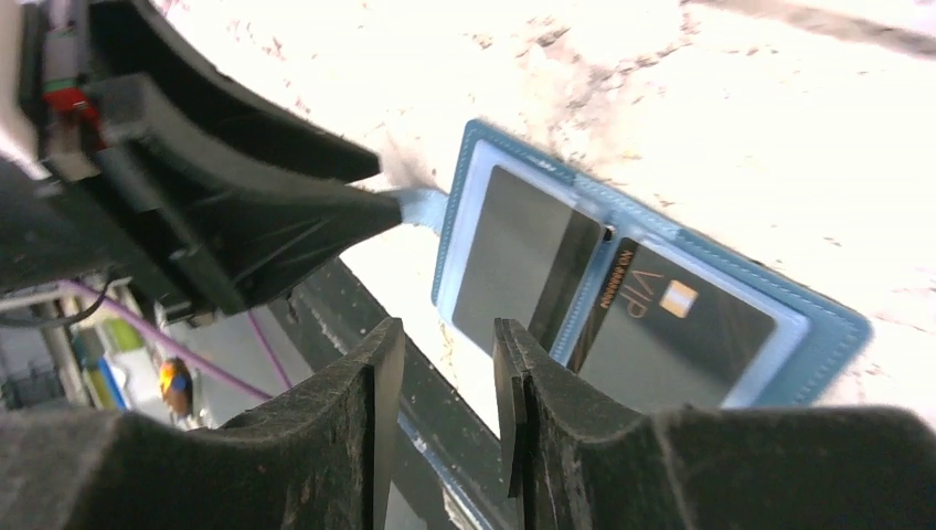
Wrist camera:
Which direction, left or right, would a camera pan that heads away from the black credit card at (671,330)?
left
Which side of the image centre is crowded by the black credit card at (671,330), left or right?
right
